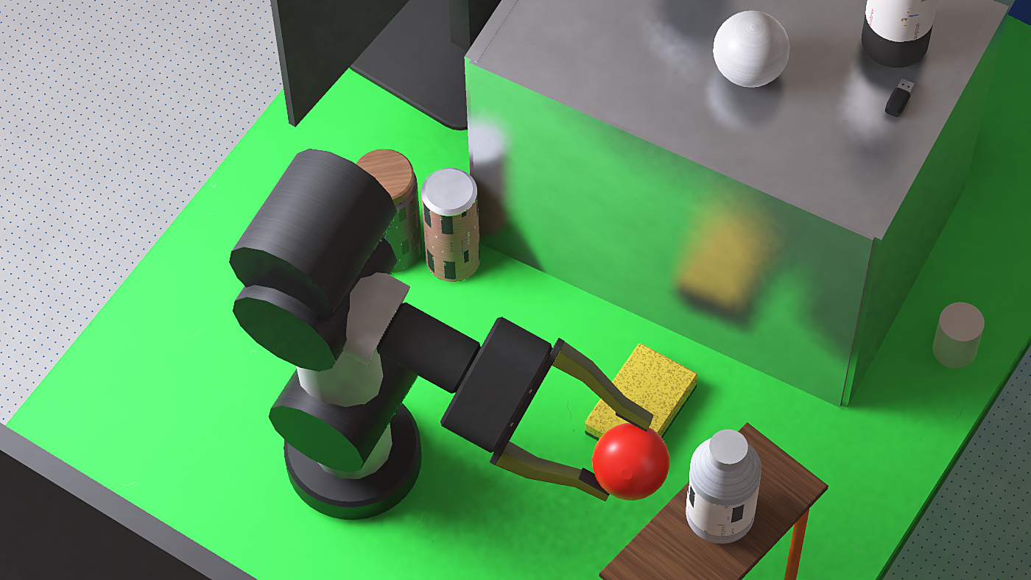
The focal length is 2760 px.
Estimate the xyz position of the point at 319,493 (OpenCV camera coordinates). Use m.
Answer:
(-0.181, 0.188, 2.554)

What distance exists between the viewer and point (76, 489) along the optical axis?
89.19 inches

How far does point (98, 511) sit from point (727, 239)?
61.9 cm

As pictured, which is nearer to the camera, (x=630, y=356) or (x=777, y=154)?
(x=777, y=154)

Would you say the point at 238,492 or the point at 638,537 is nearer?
the point at 638,537

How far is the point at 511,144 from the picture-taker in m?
2.537

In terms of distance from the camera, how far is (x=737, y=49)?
7.841 ft

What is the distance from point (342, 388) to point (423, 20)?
1.882 feet

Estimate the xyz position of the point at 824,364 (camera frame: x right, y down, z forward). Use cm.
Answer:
(28.8, 7.0, 257.8)

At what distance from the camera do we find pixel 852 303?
2.463m

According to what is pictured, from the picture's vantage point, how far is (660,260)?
2.574m

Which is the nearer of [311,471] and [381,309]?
[381,309]

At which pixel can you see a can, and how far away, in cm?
(451, 224), 260.5 cm

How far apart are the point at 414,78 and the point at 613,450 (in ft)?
2.178

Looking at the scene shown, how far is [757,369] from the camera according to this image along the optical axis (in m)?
2.652

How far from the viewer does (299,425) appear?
8.074 ft

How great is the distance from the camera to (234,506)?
2.587 m

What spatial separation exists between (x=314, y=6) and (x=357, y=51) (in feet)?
0.465

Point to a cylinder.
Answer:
(958, 335)
